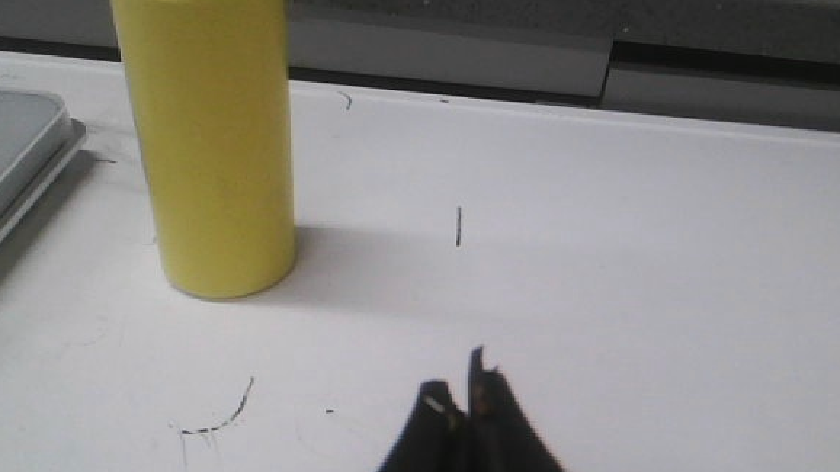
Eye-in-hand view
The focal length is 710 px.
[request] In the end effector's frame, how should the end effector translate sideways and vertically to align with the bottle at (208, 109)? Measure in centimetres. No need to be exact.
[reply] left by 10 and up by 2
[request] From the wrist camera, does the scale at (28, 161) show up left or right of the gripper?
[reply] left
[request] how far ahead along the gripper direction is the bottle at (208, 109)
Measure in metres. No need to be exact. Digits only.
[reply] 0.17
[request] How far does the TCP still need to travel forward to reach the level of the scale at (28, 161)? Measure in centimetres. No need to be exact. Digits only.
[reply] 24
